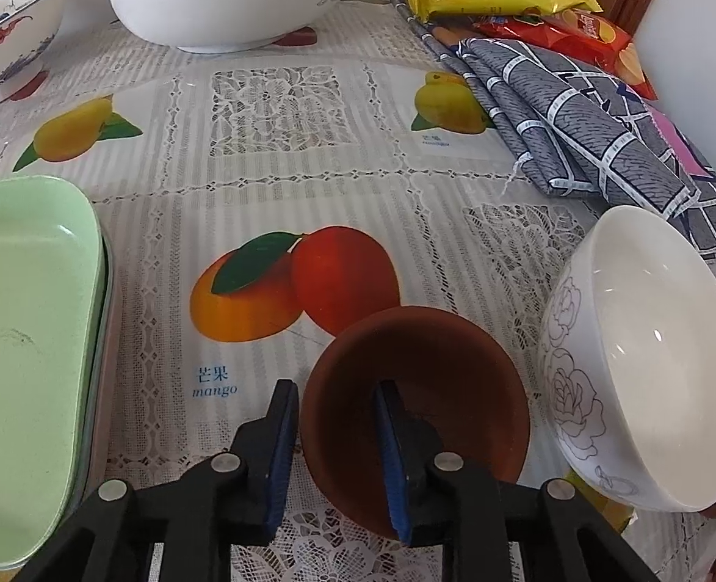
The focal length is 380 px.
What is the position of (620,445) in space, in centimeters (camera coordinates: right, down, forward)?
(7.4, 4.2, 8.0)

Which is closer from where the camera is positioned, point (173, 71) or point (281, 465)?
point (281, 465)

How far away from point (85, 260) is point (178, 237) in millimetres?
44

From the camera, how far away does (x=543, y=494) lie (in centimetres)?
6.5

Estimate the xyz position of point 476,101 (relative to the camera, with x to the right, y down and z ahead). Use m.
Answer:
(0.086, -0.135, 0.236)

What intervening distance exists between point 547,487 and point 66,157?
0.861 feet

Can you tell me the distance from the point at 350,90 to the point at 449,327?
17.4 cm

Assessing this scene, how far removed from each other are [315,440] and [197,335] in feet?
0.212

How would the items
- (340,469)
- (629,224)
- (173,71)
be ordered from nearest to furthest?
(340,469), (629,224), (173,71)

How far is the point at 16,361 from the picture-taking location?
0.099 metres

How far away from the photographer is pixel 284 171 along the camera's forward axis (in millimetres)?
177

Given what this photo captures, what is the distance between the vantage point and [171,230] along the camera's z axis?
151 mm

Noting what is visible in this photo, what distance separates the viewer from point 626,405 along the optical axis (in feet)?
0.481

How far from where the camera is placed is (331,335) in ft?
0.467

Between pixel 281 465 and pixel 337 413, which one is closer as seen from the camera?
pixel 281 465

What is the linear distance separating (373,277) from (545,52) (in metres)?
0.242

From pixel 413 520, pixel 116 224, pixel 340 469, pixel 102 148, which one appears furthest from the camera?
pixel 102 148

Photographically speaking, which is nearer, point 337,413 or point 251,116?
point 337,413

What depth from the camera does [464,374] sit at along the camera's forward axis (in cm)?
12.0

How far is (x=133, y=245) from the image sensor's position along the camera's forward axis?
14.5 cm

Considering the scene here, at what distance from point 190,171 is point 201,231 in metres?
0.040

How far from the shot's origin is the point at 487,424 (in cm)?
11.6

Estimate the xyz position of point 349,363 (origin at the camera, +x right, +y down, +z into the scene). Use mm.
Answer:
(-2, 22, 112)
